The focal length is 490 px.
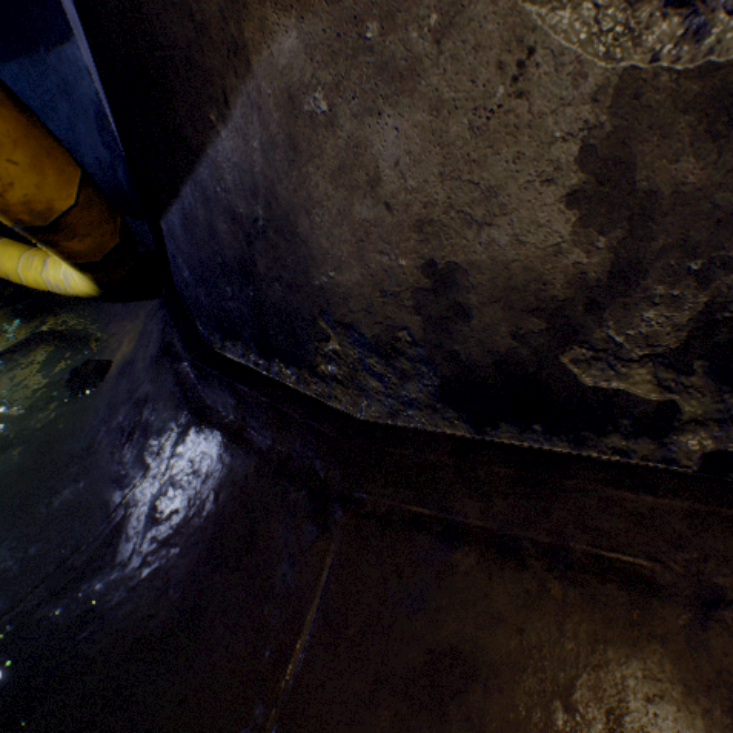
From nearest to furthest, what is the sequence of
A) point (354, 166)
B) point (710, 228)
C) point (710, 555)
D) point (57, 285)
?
point (710, 228) → point (354, 166) → point (710, 555) → point (57, 285)

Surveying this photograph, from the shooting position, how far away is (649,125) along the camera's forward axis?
0.88 metres

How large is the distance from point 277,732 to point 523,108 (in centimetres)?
164

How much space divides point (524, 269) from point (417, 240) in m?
0.26

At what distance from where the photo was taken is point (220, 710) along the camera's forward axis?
4.74 ft

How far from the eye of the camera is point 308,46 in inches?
40.3

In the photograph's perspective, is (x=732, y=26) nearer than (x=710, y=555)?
Yes

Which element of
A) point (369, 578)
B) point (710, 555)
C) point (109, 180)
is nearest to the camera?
point (710, 555)

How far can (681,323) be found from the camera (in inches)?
41.5

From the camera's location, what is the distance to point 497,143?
0.99 meters

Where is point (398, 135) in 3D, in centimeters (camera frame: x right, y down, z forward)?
(7, -51, 106)

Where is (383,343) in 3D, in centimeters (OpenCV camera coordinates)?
(5, -7, 141)

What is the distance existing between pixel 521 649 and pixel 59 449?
8.21 feet

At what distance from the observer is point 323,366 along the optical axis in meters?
1.61

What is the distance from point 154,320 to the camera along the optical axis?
10.8ft

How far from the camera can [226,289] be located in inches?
71.5

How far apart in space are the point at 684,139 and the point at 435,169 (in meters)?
0.46

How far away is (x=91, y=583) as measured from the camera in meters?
1.89

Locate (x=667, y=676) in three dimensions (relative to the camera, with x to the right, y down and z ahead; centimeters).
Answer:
(69, 71, 118)

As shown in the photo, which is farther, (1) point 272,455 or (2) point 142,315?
(2) point 142,315

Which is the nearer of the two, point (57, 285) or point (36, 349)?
point (36, 349)

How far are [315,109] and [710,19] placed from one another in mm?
739

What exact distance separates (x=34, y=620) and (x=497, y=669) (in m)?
1.67
